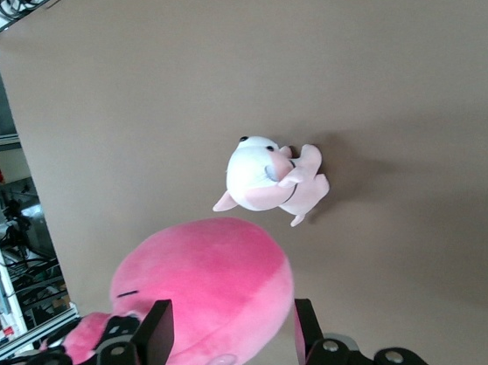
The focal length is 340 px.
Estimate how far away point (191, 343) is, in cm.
17.2
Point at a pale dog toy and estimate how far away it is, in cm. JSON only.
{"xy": [265, 180], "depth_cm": 46.8}
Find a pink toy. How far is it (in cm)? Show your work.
Position in the image: (222, 272)
Edge pixels: (155, 234), (257, 351)
Size in pixels = sqrt((257 - 155)^2 + (351 - 234)^2) = 155 px
Physical size: about 9.5 cm
Depth = focal length * physical size / size in pixels = 340 * 9.5 / 155 = 20.8 cm
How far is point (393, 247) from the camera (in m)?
0.55
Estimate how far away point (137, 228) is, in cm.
101.7
